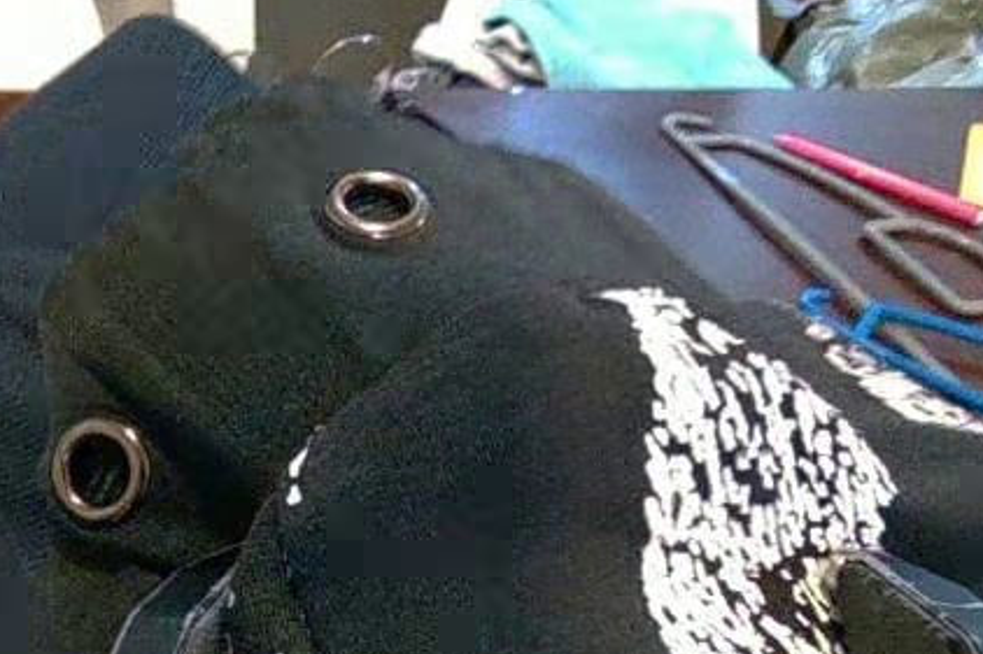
- width of the metal eyelet seen at column 98, row 459: 0.5 inches.
